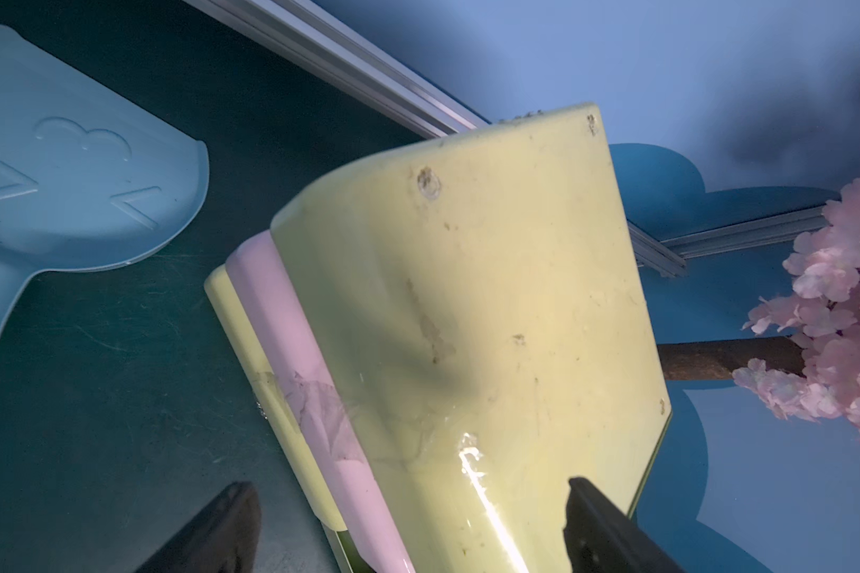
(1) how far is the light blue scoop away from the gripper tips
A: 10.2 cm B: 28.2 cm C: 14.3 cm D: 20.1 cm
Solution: B
